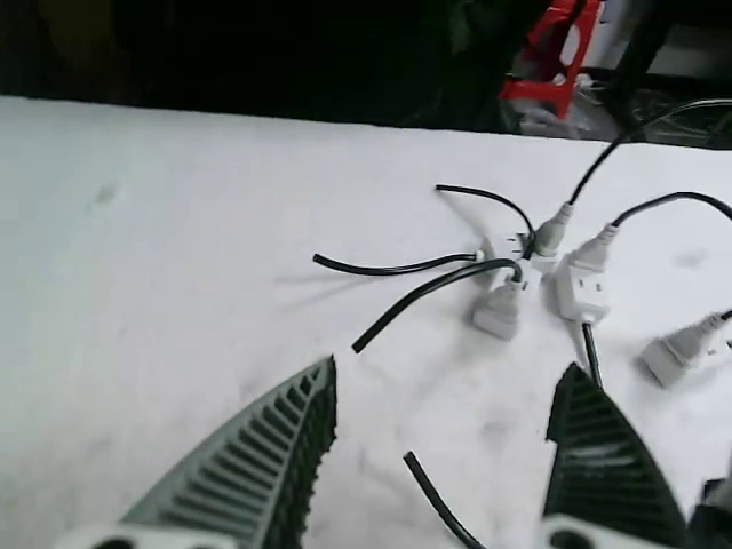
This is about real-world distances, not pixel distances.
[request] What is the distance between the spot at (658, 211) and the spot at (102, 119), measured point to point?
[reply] 48.7 centimeters
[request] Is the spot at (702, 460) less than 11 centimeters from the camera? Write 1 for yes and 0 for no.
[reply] 0
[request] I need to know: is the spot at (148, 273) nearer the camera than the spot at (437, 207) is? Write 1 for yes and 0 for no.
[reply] 1
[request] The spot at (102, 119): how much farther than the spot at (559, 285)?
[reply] 10.3 centimeters
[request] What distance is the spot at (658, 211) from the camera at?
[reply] 43.7 centimeters
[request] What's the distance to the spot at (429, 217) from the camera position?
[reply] 40.6 centimeters
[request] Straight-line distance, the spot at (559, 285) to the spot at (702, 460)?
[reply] 13.0 centimeters
